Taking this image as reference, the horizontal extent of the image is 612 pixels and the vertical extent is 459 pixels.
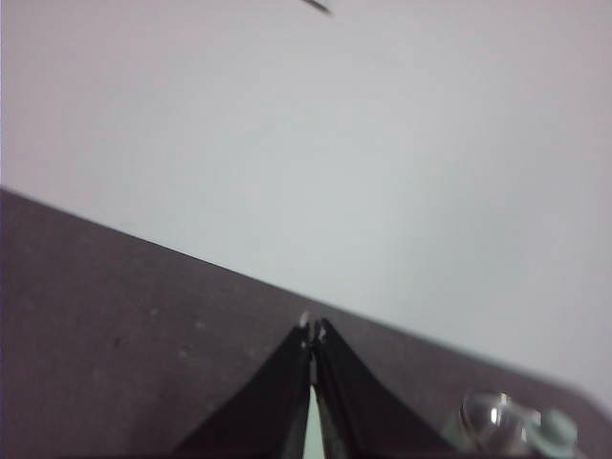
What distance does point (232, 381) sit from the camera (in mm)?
544

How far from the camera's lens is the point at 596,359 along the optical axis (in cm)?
102.7

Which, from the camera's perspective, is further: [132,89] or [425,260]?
[425,260]

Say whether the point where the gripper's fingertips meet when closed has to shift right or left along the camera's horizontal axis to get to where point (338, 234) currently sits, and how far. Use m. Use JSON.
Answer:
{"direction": "right", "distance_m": 0.048}

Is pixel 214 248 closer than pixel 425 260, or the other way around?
pixel 214 248

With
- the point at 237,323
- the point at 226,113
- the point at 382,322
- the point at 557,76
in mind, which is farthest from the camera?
the point at 382,322

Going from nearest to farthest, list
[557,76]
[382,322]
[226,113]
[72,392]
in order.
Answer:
[72,392] → [226,113] → [557,76] → [382,322]

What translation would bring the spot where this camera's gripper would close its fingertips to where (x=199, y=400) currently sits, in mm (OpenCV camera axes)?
(-129, 162, 368)

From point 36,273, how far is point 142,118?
0.940ft

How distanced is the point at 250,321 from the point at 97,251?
0.25 meters

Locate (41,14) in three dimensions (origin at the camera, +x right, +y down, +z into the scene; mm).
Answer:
(-396, -314, 633)

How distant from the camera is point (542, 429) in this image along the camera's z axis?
409mm

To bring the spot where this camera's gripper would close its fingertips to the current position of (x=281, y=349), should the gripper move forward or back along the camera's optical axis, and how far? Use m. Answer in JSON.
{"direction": "back", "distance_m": 0.022}

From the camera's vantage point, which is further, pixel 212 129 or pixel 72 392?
pixel 212 129

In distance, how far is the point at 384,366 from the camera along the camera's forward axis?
741 millimetres

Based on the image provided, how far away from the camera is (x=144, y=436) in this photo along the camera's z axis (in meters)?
0.42

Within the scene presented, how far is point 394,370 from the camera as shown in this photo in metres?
0.74

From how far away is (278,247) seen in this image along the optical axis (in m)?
0.81

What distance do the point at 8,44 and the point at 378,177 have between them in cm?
61.5

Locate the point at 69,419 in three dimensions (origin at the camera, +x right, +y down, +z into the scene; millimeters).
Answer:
(-223, 174, 399)

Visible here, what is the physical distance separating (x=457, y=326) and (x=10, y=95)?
3.007ft

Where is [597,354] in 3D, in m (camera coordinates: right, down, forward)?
(0.666, 0.292, 1.022)

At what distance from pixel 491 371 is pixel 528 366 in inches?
6.22

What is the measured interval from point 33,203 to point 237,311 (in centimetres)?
36.7

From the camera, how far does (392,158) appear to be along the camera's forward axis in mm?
783

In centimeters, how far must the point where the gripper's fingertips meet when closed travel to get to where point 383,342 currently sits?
72.9

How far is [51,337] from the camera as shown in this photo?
47.3 cm
